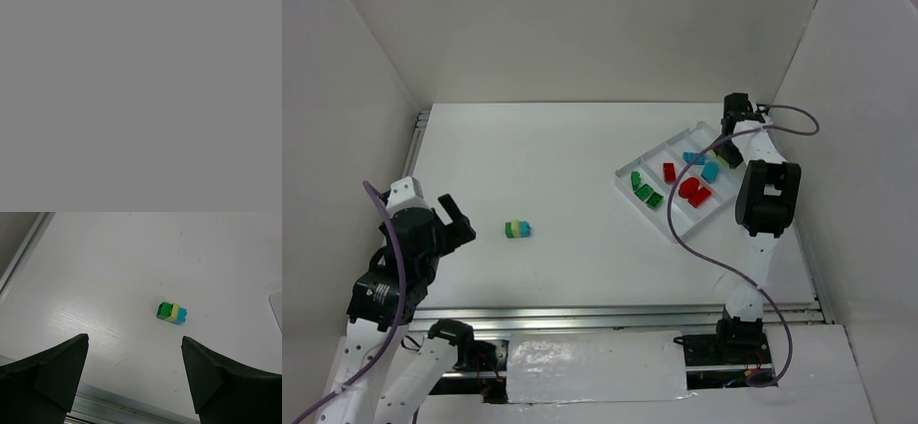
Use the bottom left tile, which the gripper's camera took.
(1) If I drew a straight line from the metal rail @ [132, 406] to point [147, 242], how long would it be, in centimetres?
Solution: About 38.4 centimetres.
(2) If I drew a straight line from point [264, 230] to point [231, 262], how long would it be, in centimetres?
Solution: About 17.8 centimetres.
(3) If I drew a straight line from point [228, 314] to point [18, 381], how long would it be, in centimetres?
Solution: About 47.2 centimetres.
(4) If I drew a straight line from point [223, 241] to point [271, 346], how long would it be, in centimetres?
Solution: About 31.8 centimetres.
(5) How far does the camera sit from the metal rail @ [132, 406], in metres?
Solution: About 0.365 metres.
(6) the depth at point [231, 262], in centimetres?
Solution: About 47.9 centimetres.
